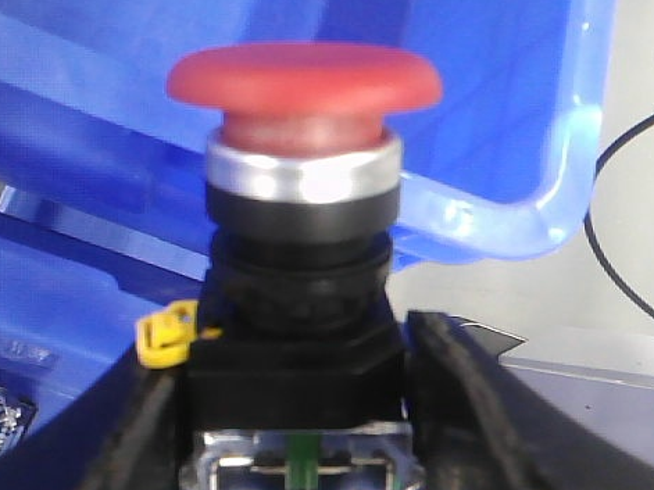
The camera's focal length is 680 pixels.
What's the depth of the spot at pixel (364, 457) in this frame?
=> 4.0 inches from the camera.
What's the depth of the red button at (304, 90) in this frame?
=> 3.3 inches from the camera.
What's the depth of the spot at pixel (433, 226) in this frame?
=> 6.7 inches from the camera.
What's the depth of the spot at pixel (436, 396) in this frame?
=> 3.8 inches from the camera.
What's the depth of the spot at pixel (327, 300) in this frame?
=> 3.8 inches from the camera.
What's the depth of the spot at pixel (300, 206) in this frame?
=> 3.6 inches from the camera.
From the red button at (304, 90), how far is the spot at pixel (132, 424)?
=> I'd say 1.8 inches.
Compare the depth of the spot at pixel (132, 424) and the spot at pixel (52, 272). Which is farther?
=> I'd go with the spot at pixel (52, 272).
